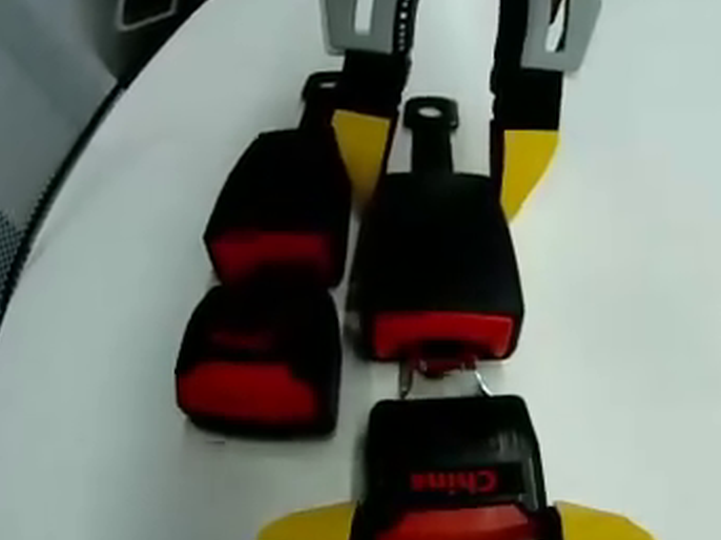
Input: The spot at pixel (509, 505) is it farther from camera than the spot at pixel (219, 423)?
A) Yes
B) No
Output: B
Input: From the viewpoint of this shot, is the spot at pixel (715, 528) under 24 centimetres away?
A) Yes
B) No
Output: A
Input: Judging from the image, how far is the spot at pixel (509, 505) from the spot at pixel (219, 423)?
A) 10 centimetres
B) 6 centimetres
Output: A
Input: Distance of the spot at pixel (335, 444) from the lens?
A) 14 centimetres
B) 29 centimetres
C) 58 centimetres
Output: A
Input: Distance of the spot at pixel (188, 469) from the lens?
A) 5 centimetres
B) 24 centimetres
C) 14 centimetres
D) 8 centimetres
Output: C
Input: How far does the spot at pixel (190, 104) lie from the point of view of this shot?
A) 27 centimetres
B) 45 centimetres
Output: A
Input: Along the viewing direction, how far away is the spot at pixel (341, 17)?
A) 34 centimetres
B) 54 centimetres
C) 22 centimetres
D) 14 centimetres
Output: D
